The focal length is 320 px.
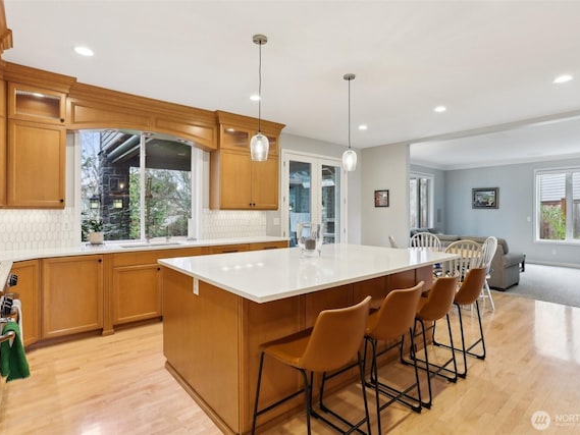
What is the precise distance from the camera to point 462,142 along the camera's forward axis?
20.5 feet

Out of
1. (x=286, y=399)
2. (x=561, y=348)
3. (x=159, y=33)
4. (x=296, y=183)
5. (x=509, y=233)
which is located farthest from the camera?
(x=509, y=233)

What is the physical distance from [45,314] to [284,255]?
230cm

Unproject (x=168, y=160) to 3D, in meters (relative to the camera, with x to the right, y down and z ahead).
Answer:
(-1.65, -0.78, 4.44)

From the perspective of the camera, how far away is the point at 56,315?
3.10m

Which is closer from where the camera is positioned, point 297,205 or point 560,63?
point 560,63

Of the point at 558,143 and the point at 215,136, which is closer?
the point at 215,136

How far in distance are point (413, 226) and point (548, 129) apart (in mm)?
4121

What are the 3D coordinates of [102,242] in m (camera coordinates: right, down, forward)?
(-2.10, 0.29, 3.65)

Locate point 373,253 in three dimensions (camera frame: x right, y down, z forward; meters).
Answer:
(0.77, 0.33, 2.93)

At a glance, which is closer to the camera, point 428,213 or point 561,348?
point 561,348

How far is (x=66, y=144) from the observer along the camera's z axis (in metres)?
3.56

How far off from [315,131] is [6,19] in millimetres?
3824

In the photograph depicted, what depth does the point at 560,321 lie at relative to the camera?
3702 mm

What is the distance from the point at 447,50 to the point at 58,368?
13.4 ft

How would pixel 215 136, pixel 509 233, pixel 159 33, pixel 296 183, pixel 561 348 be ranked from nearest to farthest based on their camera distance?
pixel 159 33
pixel 561 348
pixel 215 136
pixel 296 183
pixel 509 233

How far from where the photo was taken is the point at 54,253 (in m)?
3.06

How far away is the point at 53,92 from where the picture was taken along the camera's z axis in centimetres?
316

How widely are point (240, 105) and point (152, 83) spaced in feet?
3.42

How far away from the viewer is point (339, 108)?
4054 millimetres

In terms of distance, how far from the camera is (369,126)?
4.88m

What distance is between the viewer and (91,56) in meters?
2.75

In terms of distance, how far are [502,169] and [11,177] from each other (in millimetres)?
10014
